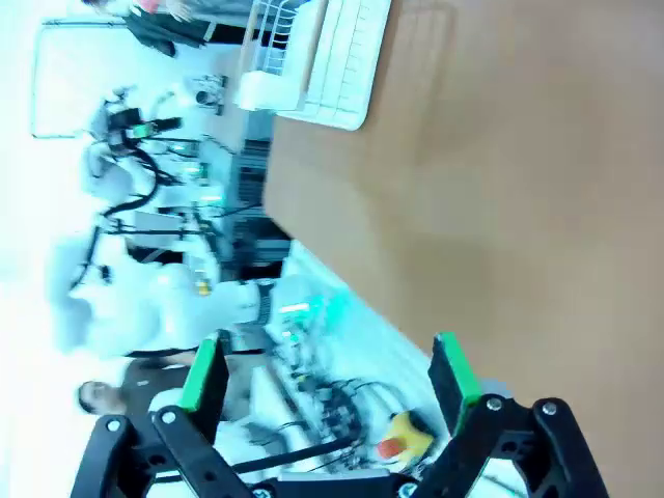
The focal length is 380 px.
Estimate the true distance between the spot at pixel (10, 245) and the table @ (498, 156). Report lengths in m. 3.960
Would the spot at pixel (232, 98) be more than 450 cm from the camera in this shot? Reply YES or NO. NO
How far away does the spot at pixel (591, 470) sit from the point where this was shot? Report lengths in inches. 2.6
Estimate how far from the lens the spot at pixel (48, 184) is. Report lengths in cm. 262.2
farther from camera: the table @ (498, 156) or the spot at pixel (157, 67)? spot at pixel (157, 67)
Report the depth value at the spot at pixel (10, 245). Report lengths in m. 2.647
